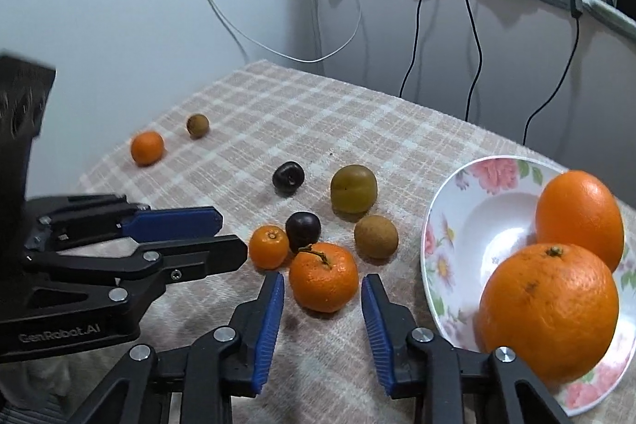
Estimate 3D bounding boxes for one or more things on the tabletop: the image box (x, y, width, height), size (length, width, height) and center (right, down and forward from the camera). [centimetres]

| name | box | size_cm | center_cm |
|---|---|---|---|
| black round fruit | [272, 161, 33, 33] | [2.4, 1.4, 1.8] | [-2.1, -2.3, 21.0] |

